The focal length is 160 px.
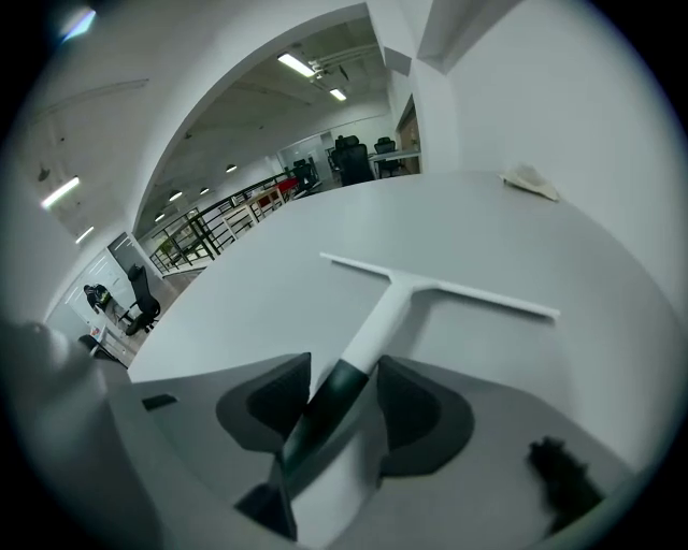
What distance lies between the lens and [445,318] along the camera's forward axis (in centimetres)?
11.7

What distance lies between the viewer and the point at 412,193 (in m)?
0.375

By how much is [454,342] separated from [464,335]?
0.011 m

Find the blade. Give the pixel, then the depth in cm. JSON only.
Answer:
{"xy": [441, 287], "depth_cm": 12.2}

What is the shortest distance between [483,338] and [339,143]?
267.8 centimetres

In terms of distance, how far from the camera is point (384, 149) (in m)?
3.243

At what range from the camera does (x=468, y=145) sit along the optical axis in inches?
25.62

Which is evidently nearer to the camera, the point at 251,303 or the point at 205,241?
the point at 251,303

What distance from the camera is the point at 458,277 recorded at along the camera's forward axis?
5.62 inches

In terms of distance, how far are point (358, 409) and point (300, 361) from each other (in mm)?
49

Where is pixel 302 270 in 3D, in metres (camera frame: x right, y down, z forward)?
(-0.063, -0.008, 0.231)

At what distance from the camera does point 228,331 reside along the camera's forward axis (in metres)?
0.174

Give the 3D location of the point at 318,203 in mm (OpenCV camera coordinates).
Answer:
(-97, -260, 550)

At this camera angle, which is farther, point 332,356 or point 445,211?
point 445,211

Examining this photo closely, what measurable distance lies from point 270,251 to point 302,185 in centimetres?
456.1

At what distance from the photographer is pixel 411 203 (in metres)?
0.322

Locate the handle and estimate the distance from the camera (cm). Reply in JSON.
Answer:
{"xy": [328, 403], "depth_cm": 7.7}

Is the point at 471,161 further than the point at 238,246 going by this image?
Yes

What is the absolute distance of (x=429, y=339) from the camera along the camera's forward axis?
109 mm
